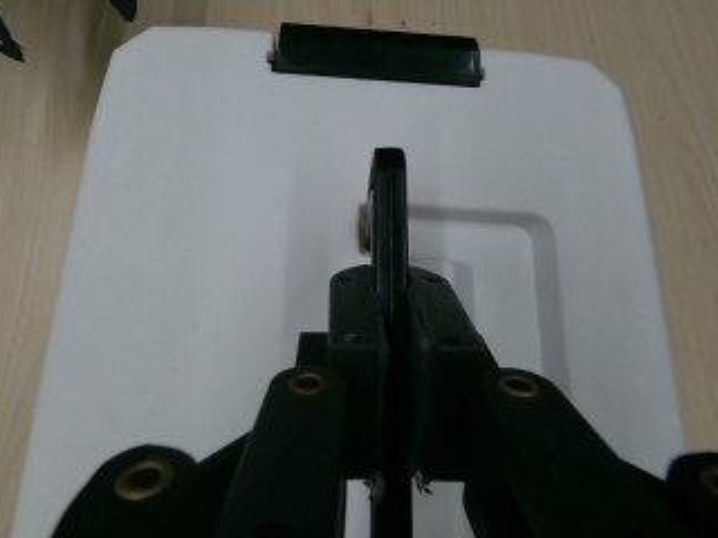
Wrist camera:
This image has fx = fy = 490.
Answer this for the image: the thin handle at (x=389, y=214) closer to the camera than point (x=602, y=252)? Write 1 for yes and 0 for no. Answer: 1
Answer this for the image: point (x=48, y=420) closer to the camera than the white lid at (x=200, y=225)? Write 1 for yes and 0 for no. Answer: 1
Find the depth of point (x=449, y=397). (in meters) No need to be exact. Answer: 0.08 m
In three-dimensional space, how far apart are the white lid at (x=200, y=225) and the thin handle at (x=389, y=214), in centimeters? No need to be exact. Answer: 6 cm
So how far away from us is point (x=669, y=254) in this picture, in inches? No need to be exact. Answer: 13 in
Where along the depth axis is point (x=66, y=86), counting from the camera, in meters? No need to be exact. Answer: 0.31 m
